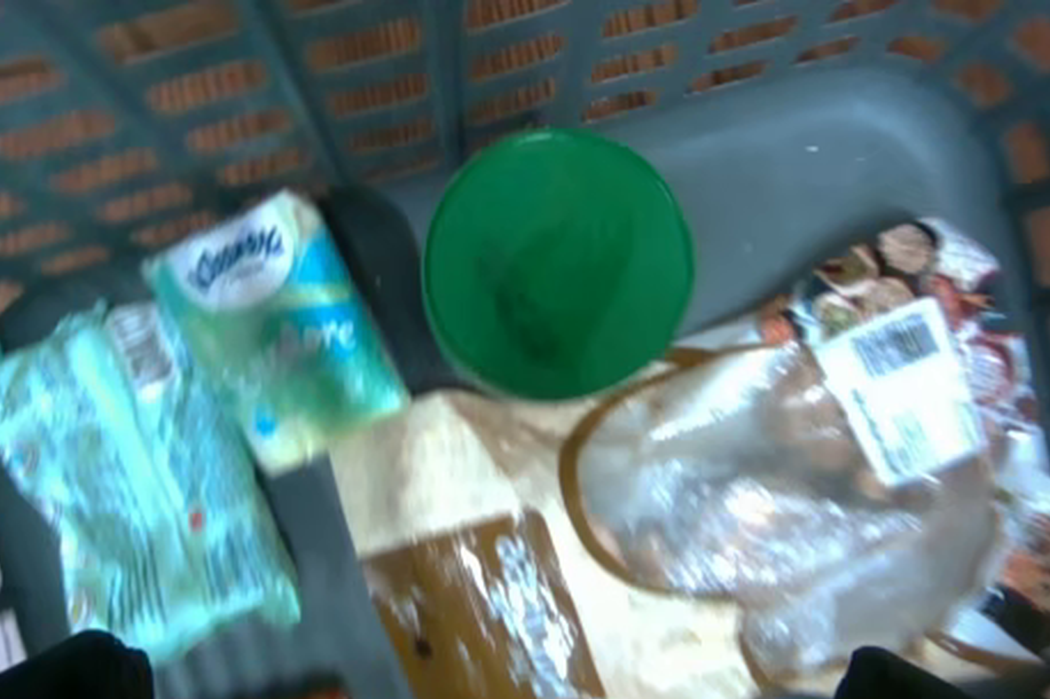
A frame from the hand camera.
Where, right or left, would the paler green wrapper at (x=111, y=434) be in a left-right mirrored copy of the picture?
Right.
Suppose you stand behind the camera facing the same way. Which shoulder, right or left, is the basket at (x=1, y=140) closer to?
Left.
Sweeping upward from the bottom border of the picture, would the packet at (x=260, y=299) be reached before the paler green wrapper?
No.
